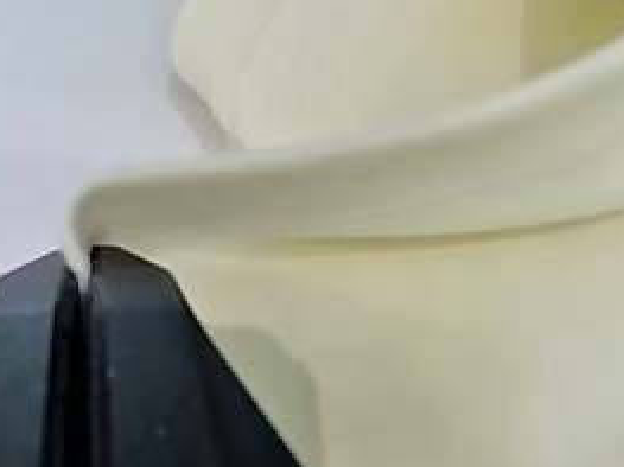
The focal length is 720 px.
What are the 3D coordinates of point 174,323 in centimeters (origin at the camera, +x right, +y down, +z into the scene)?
(-1.4, 0.9, 7.2)

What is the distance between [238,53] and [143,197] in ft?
0.19

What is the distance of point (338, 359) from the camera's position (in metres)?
0.11

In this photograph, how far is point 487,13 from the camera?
0.16 meters

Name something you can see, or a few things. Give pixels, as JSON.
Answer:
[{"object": "fabric", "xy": [404, 167]}]

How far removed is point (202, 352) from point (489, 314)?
6.3 cm

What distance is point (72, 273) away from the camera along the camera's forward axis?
0.266ft

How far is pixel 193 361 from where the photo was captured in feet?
0.23

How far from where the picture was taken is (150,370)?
6.7cm

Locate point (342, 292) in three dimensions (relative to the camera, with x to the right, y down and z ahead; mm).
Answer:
(4, 9, 116)

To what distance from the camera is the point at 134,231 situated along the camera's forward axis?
4.30 inches

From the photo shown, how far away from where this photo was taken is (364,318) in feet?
0.37

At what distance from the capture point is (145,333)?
71 mm
